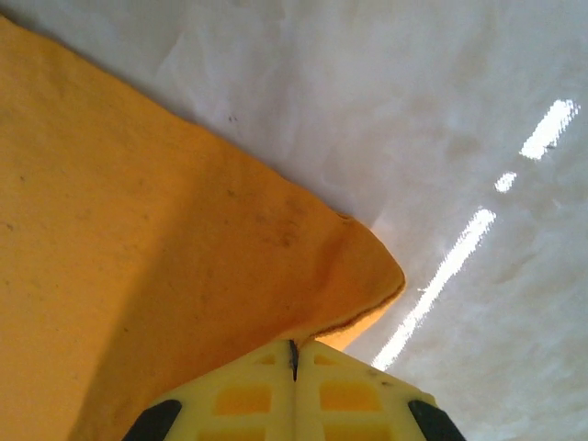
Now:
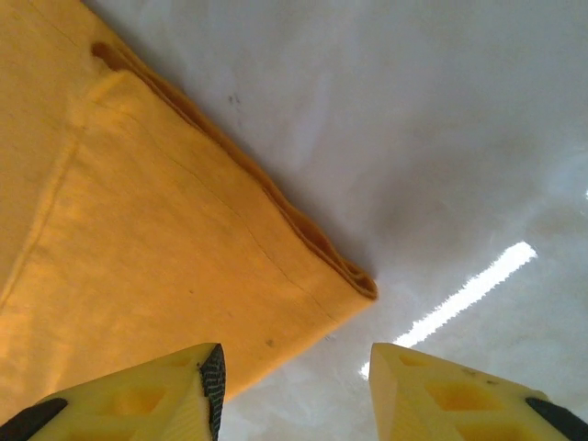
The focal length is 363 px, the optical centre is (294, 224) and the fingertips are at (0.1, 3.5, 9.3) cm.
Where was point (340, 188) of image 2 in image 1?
[318, 162]
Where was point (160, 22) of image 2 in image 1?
[171, 79]
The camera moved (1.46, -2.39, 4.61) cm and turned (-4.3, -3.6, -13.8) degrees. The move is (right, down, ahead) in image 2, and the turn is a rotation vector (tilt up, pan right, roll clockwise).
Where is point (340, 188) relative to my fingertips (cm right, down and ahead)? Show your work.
Same point in image 1: (318, 162)
Lens distortion: small
Corrected for the turn = (318, 162) rotated by (4.3, 3.6, 13.8) degrees = (359, 144)
Parallax in y = 144 − 188 = -44 px
Pixels from centre = 144 − 224 = -80 px
Depth = (focal length × move down − pixels from centre × move ahead) / parallax = (363 × (-2.39) − (-80) × 4.61) / (-44) = (-867.57 − (-368.8)) / (-44) = -498.77 / (-44) = 11.3 cm
Right of the camera = (x − centre x) × depth / focal length = (340 − 294) × 11.3 / 363 = 1.4 cm
Down from the camera = (y − centre y) × depth / focal length = (188 − 224) × 11.3 / 363 = -1.1 cm
Offset = (right, down, depth) − fingertips = (1.4, -1.1, 11.3) − (0.1, 3.5, 9.3) = (1.3, -4.6, 2.0) cm
Would closing now pinch that exact spot? no
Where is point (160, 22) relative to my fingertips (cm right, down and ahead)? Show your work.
Same point in image 1: (171, 79)
Lens distortion: small
Corrected for the turn = (171, 79) rotated by (4.3, 3.6, 13.8) degrees = (234, 26)
Parallax in x = 234 − 160 = 74 px
Pixels from centre = 234 − 294 = -60 px
Depth = (focal length × move right − pixels from centre × move ahead) / parallax = (363 × 1.46 − (-60) × 4.61) / 74 = (529.98 − (-276.6)) / 74 = 806.58 / 74 = 10.9 cm
Right of the camera ≈ -4.1 cm
Down from the camera ≈ -6.2 cm
Offset = (right, down, depth) − fingertips = (-4.1, -6.2, 10.9) − (0.1, 3.5, 9.3) = (-4.2, -9.7, 1.6) cm
Would closing now pinch that exact spot? no
